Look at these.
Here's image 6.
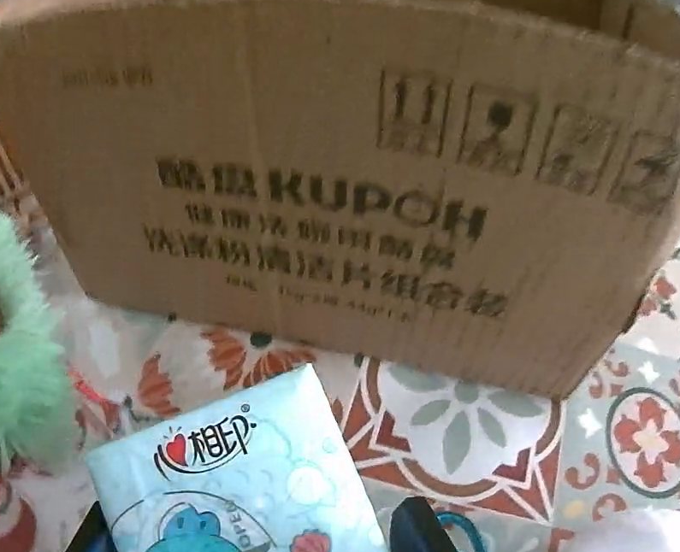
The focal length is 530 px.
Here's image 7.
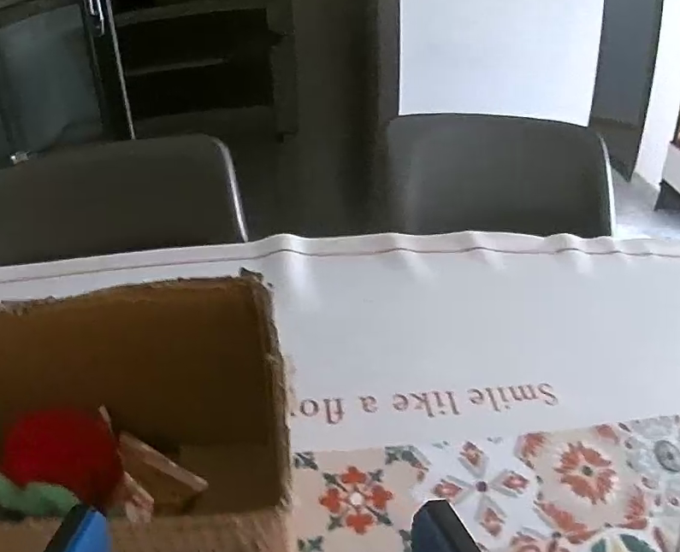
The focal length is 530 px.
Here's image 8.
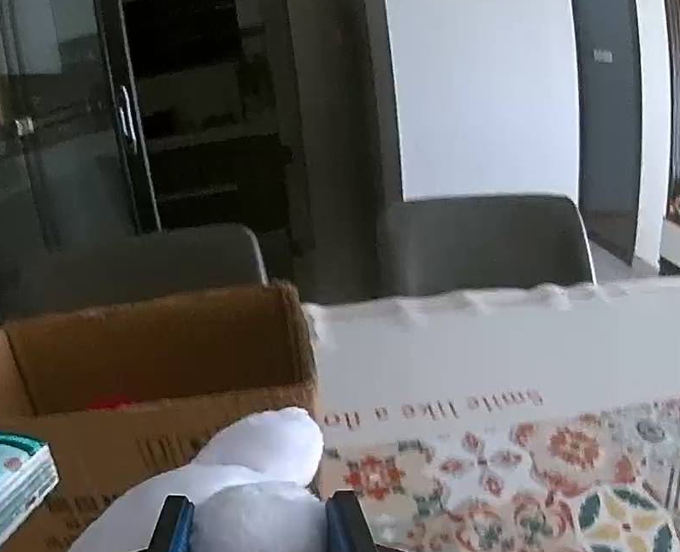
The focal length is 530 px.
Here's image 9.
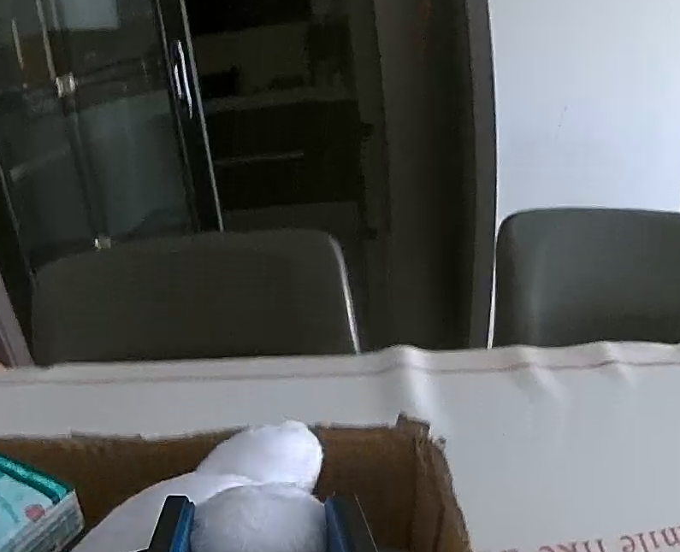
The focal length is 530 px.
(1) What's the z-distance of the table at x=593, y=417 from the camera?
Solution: Roughly 15.9 inches.
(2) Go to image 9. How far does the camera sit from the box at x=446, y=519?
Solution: Roughly 6.1 inches.
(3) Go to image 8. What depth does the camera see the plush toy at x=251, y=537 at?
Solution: Roughly 3.7 inches.
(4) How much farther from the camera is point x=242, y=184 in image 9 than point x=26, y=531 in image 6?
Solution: 116.1 inches.
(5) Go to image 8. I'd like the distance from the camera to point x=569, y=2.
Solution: Roughly 52.4 inches.
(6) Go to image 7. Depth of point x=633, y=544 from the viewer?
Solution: Roughly 11.5 inches.
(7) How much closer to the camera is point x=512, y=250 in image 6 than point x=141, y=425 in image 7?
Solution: 5.6 inches.
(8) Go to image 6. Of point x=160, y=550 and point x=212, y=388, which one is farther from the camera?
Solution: Point x=212, y=388.
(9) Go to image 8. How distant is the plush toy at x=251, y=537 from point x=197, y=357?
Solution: Roughly 11.5 inches.
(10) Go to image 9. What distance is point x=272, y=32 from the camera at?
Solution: Roughly 113.4 inches.
